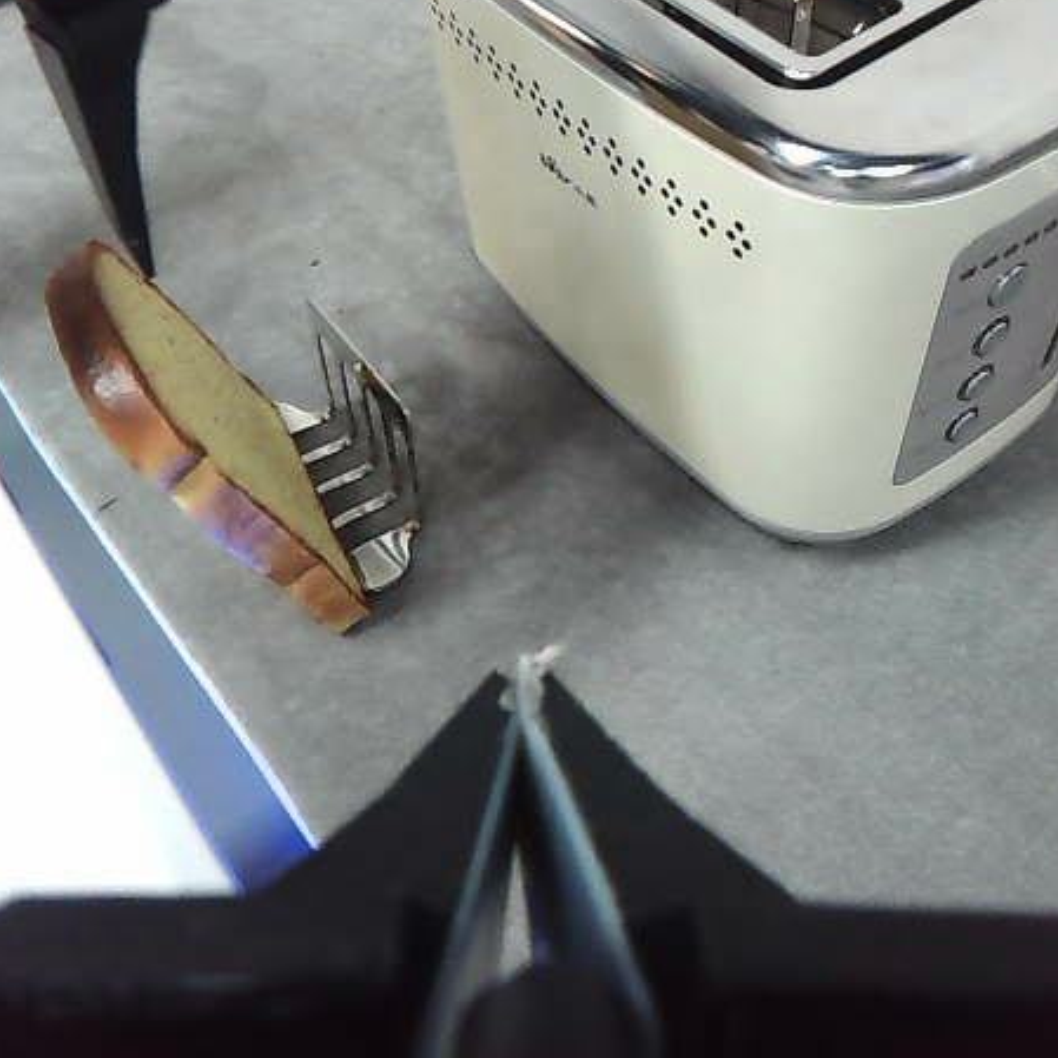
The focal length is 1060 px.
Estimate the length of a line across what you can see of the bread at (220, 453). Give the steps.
Actual span ≈ 14.9 cm
Edges: (50, 282), (364, 597)
Span in the image = √((364 - 50)² + (597 - 282)²) = 445 px
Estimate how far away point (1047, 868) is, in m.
0.329
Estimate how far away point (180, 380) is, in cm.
32.9
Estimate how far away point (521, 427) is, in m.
0.451
